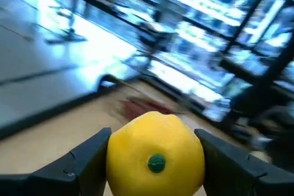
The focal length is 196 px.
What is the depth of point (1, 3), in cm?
294.1
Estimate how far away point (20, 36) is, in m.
2.661
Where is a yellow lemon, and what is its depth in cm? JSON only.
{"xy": [155, 158], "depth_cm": 7.9}
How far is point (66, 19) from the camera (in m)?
3.183
